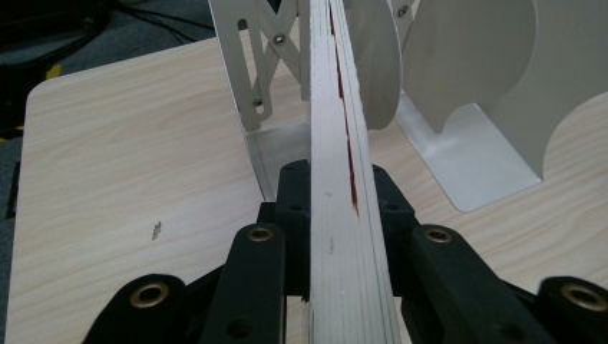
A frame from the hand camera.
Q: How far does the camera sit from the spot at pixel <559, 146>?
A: About 28.9 cm.
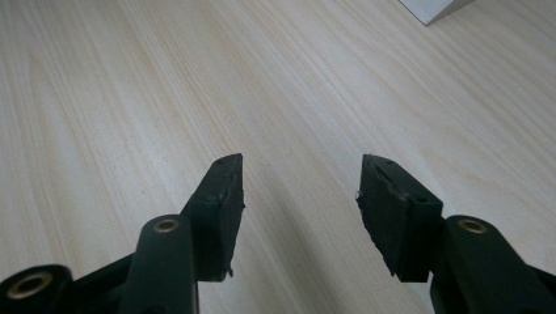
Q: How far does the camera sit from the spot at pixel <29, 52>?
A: About 18.7 cm.
